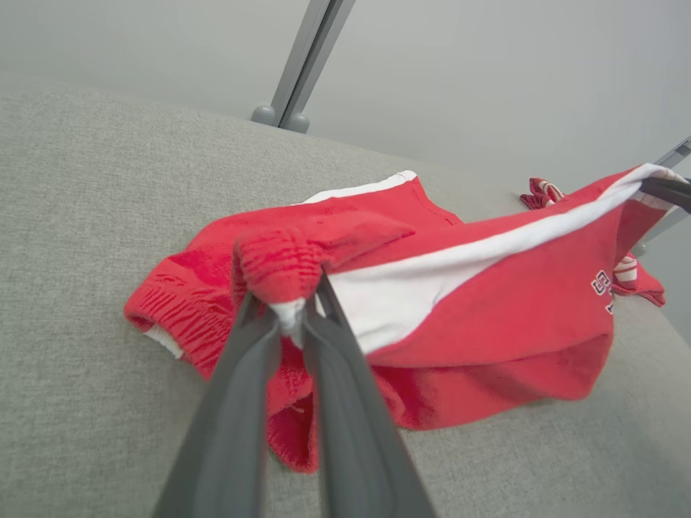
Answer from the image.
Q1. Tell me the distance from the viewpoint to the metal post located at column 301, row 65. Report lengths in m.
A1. about 0.581 m

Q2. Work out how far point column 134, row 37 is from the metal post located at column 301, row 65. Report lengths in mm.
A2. about 260 mm

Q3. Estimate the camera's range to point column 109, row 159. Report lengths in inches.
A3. about 8.6 in

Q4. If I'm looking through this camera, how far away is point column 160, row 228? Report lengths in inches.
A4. about 7.9 in

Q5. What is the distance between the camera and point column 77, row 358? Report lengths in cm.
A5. about 13.9 cm

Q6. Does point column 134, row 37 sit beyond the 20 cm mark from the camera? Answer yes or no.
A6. yes

